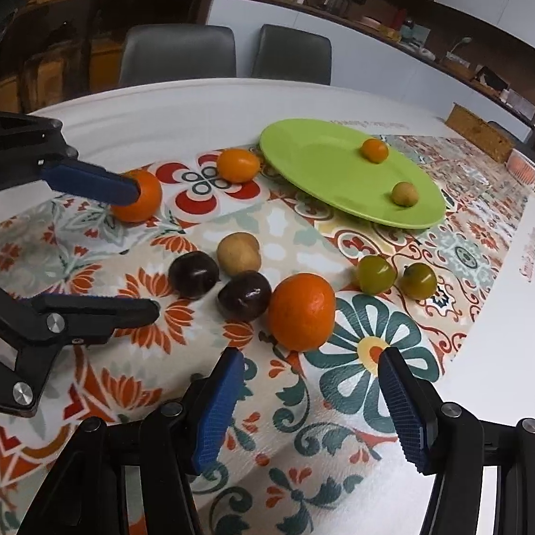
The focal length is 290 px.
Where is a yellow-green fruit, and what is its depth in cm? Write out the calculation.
Position in the image: (419, 277)
Endpoints: (411, 298), (427, 265)
Apparent span = √((427 - 411)² + (298 - 265)²) = 37 px
Real span ≈ 2.7 cm
Depth = focal length × real span / apparent span = 290 × 2.7 / 37 = 21.2 cm
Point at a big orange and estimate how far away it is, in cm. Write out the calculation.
Position in the image: (303, 303)
Endpoints: (301, 273), (301, 351)
Apparent span = 351 - 273 = 78 px
Real span ≈ 3.9 cm
Depth = focal length × real span / apparent span = 290 × 3.9 / 78 = 14.5 cm
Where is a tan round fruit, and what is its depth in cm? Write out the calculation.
Position in the image: (237, 249)
Endpoints: (217, 258), (259, 248)
Apparent span = √((259 - 217)² + (258 - 248)²) = 43 px
Real span ≈ 2.5 cm
Depth = focal length × real span / apparent span = 290 × 2.5 / 43 = 16.9 cm
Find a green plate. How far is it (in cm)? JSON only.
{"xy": [316, 156], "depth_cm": 31.7}
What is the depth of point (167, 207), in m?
0.20
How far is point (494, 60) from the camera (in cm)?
137.6
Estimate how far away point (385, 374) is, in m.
0.11
